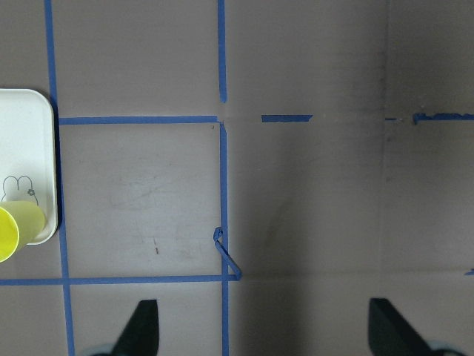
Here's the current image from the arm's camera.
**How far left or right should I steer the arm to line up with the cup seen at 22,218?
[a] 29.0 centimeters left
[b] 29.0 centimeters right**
[a]

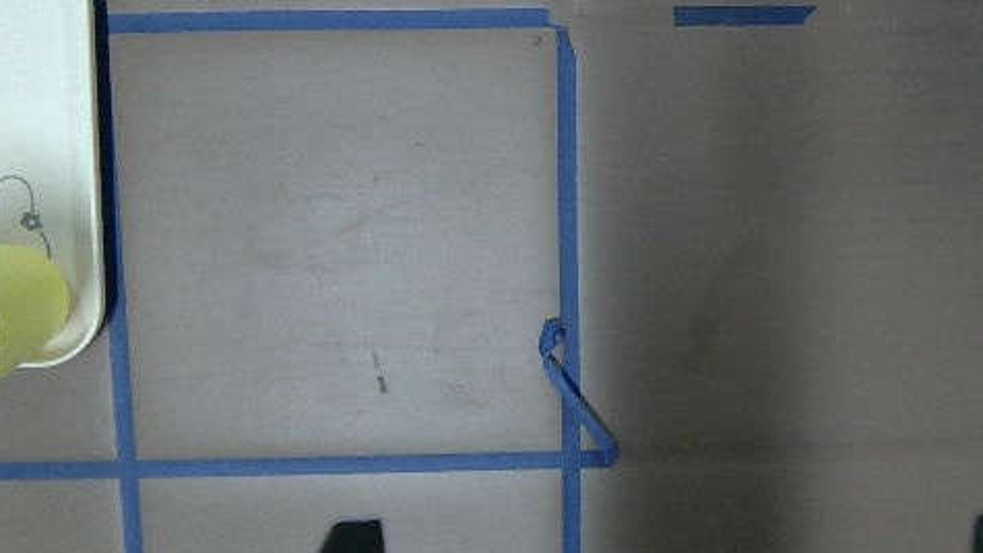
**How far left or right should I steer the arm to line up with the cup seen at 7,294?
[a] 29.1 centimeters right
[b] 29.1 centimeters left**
[b]

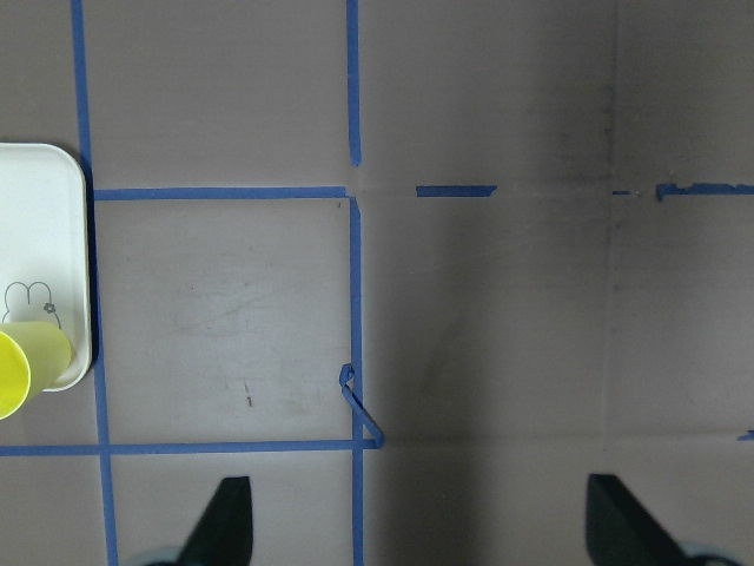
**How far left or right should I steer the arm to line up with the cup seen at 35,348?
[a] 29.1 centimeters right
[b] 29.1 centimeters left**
[b]

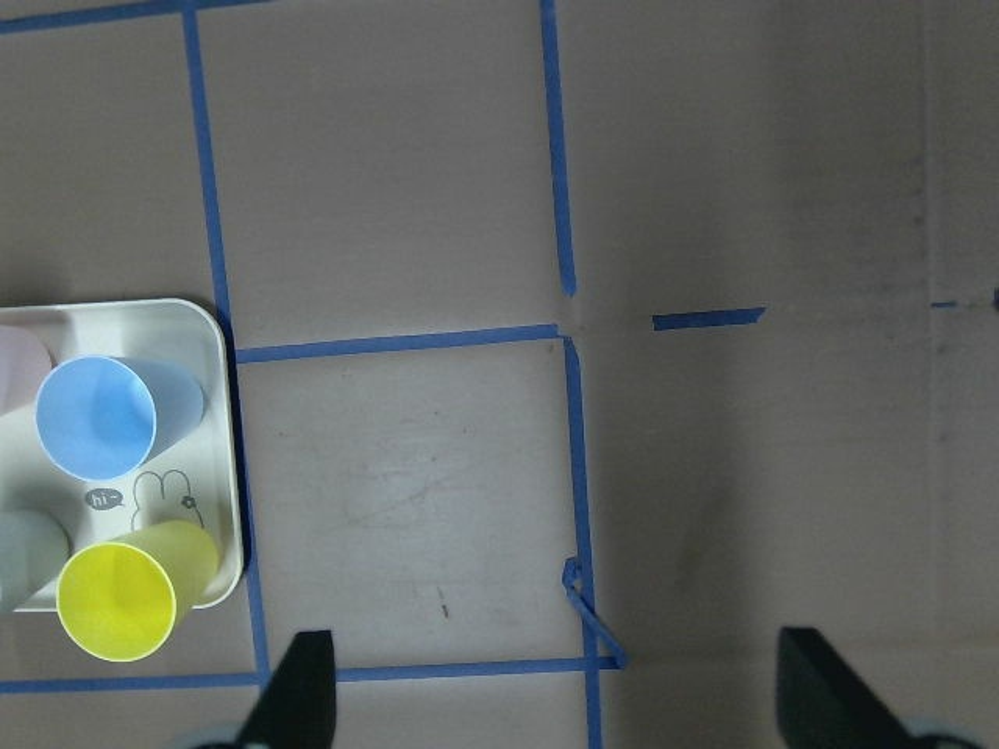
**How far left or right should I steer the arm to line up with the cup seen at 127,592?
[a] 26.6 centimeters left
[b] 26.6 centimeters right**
[a]

